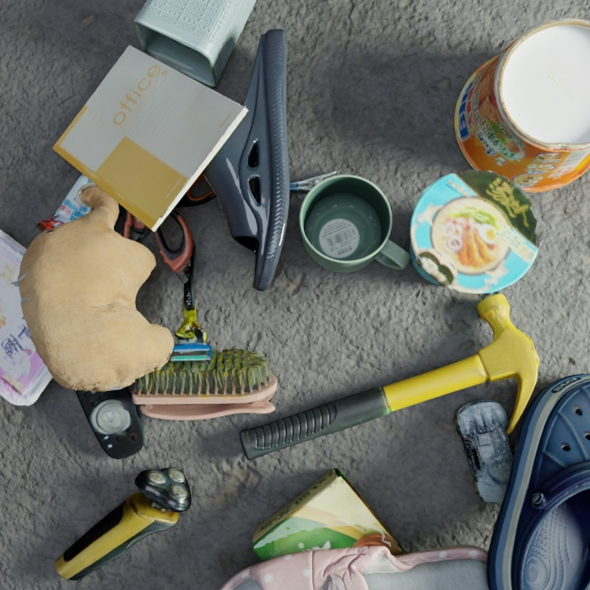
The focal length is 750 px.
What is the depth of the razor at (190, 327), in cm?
78.2
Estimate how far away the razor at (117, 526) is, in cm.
78.3
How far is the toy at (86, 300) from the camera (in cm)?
73.7
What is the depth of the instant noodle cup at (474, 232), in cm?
71.3
